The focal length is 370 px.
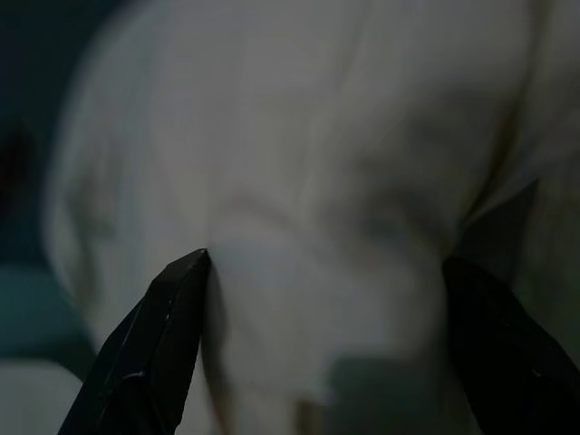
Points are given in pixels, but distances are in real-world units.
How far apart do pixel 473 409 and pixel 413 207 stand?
47 millimetres

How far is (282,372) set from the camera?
90 millimetres

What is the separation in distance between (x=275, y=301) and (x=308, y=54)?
0.193 ft

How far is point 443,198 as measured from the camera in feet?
0.279

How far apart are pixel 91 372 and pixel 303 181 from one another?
0.189 feet

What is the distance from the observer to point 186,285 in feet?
0.291

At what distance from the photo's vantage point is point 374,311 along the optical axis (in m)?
0.080

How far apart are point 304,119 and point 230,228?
0.127 feet

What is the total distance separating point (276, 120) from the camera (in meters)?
0.083

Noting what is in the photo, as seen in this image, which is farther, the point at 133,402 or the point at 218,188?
the point at 218,188

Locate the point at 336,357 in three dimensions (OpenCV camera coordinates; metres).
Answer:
(0.011, 0.033, 0.083)

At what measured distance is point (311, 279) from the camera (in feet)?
0.285

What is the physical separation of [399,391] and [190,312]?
5.2 centimetres

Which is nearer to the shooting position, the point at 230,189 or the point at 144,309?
the point at 144,309

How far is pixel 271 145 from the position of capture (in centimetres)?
8.9

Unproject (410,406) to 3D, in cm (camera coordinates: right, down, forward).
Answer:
(2.7, 4.3, 8.2)

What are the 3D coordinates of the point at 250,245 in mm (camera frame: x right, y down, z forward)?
(-10, 8, 98)

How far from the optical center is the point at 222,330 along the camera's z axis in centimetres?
9.2

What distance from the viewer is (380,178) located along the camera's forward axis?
7.9 centimetres

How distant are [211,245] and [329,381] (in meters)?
0.048

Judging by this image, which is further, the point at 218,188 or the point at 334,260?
the point at 218,188
